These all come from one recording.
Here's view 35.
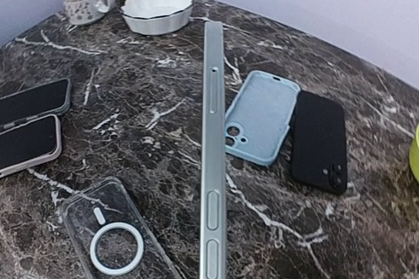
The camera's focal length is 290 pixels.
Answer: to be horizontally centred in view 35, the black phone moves left.
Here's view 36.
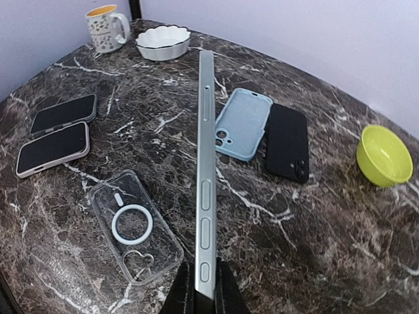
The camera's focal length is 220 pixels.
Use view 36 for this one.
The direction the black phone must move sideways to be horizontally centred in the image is left.
